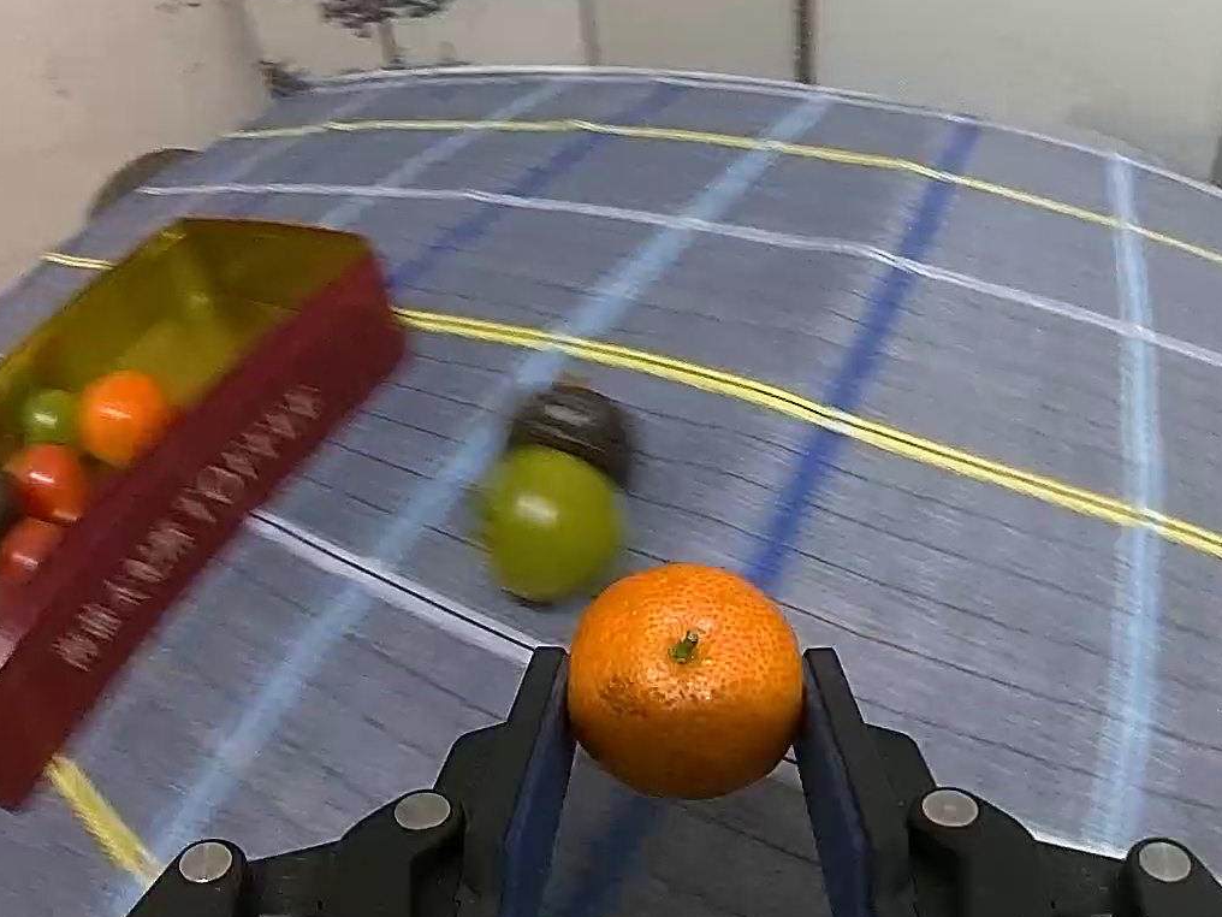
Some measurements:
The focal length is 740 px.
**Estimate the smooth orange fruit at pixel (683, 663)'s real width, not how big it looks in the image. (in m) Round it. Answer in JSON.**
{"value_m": 0.04}

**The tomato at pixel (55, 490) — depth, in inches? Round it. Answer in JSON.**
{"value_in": 8}

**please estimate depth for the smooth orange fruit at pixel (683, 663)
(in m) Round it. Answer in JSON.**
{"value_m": 0.10}

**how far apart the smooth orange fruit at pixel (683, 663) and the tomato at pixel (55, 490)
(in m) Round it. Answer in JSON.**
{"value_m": 0.26}

